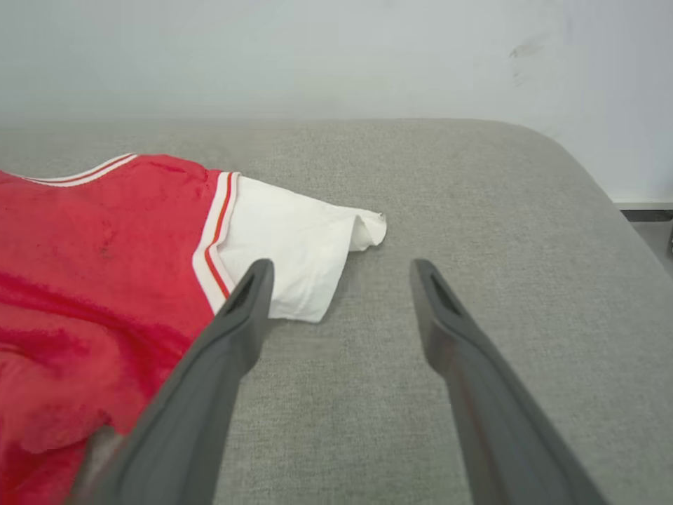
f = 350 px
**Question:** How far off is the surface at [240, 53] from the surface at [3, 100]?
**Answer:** roughly 14.6 in

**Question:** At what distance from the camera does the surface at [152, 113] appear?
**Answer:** roughly 20.4 in

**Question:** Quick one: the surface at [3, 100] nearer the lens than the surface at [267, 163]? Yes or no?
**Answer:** no

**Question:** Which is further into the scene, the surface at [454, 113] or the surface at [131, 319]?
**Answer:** the surface at [454, 113]

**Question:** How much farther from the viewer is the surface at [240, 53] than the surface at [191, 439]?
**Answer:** roughly 15.9 in

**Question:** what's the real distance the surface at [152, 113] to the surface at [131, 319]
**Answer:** roughly 17.6 in

